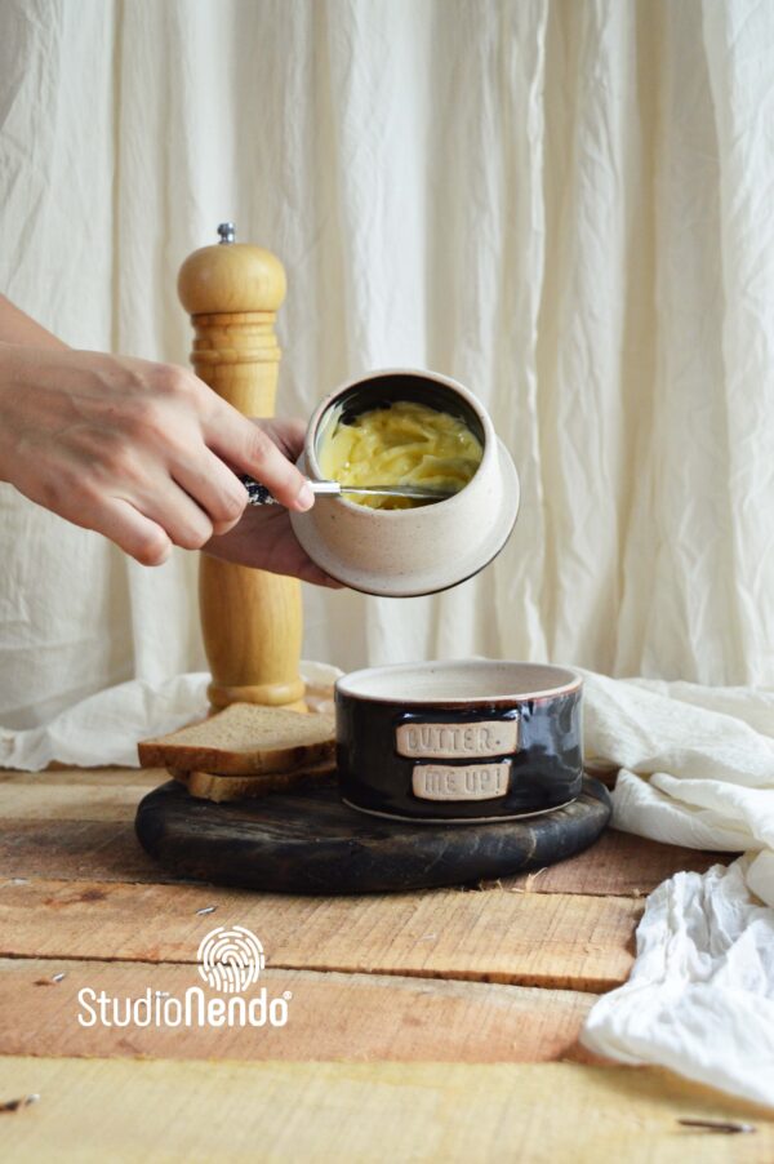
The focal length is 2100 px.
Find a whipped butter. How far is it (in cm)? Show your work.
Pixel: (400, 452)
Endpoints: (317, 454), (483, 449)
Span in pixels = √((483 − 317)² + (454 − 449)²) = 166 px
Physical span ≈ 7.3 cm
Distance from the camera = focal length × physical span / span in pixels = 2100 × 7.3 / 166 = 92.3 cm
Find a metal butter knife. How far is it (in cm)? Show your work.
Pixel: (346, 489)
Endpoints: (243, 484), (454, 492)
Span in pixels = √((454 − 243)² + (492 − 484)²) = 211 px
Physical span ≈ 9.2 cm
Distance from the camera = focal length × physical span / span in pixels = 2100 × 9.2 / 211 = 91.6 cm
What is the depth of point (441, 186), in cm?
123.3
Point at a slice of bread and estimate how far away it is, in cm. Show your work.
Pixel: (245, 742)
Endpoints: (139, 752), (333, 734)
Span in pixels = √((333 − 139)² + (752 − 734)²) = 195 px
Physical span ≈ 9.1 cm
Distance from the camera = focal length × physical span / span in pixels = 2100 × 9.1 / 195 = 98.0 cm
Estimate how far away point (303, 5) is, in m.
1.220
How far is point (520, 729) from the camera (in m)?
0.906
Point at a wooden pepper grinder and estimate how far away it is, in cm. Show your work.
Pixel: (248, 385)
Endpoints: (228, 222), (256, 702)
Span in pixels = √((256 − 228)² + (702 − 222)²) = 481 px
Physical span ≈ 25.4 cm
Distance from the camera = focal length × physical span / span in pixels = 2100 × 25.4 / 481 = 110.9 cm
